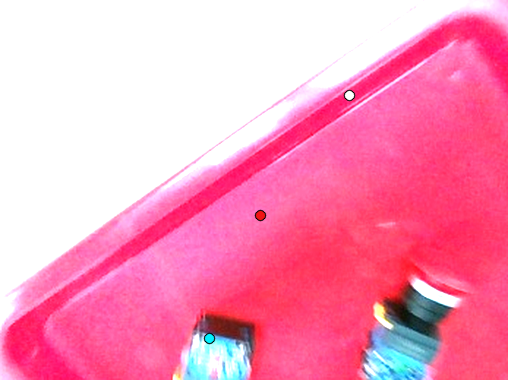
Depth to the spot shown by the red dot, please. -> 312 mm
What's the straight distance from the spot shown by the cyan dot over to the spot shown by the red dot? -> 73 mm
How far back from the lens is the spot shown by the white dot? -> 284 mm
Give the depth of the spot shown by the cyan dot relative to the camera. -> 310 mm
